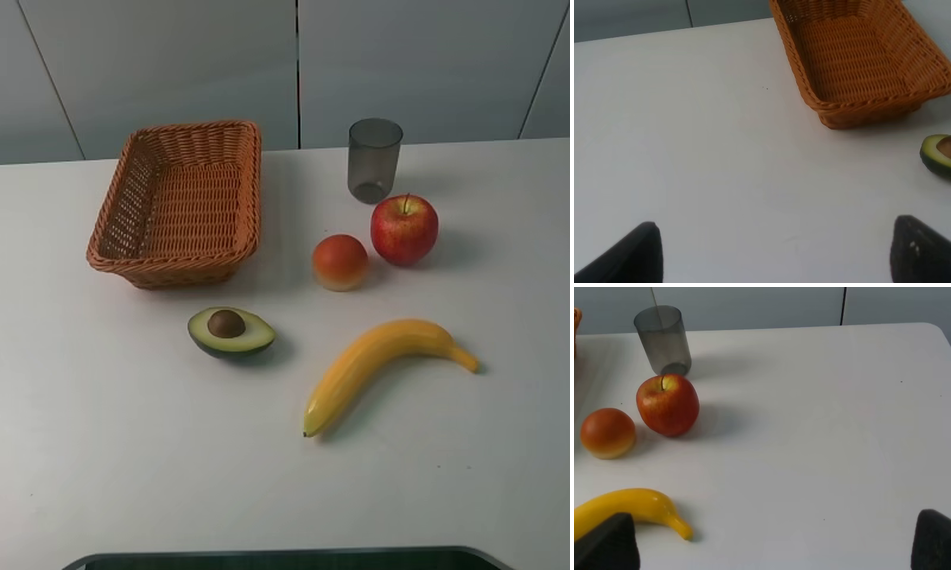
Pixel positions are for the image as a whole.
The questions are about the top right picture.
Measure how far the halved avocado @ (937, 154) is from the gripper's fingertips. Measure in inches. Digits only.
13.7
